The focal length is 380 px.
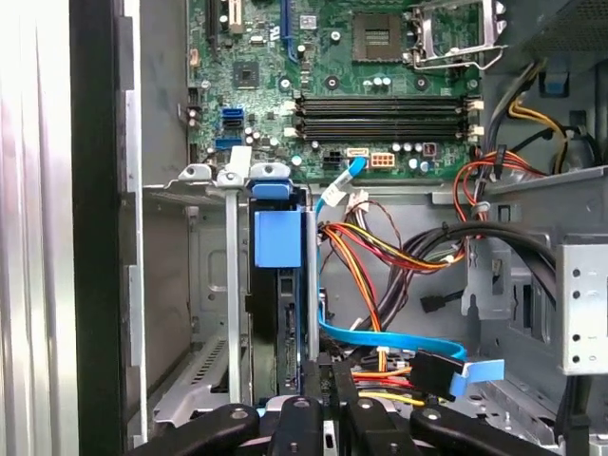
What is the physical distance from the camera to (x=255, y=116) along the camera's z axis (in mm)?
316

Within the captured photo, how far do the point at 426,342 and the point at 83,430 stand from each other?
0.169m

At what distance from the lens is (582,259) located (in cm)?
17.4

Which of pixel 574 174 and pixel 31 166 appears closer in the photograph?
pixel 574 174

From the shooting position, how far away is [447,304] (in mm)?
338

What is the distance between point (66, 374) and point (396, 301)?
0.300 meters

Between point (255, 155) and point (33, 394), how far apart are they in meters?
0.295

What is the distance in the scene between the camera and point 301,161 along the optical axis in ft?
1.038

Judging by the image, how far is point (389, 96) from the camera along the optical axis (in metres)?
0.313

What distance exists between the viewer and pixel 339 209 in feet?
1.077

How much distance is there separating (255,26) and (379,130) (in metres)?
0.138

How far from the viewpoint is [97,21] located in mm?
158

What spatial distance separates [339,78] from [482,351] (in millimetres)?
264

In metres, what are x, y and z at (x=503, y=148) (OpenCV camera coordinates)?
(0.153, -0.065, 0.286)

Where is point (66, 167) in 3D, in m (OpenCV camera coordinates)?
(-0.213, -0.059, 0.334)

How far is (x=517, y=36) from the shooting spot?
0.915ft

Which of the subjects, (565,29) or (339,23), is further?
(339,23)

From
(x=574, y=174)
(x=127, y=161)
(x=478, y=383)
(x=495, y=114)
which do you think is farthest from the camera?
(x=495, y=114)

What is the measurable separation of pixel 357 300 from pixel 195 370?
0.152 metres

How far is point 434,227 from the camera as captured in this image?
1.096 feet

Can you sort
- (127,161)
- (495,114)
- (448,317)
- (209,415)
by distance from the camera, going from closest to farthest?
(209,415)
(127,161)
(495,114)
(448,317)

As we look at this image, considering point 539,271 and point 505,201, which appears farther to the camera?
point 505,201

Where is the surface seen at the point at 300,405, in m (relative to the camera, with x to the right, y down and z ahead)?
(-0.001, 0.051, 0.111)
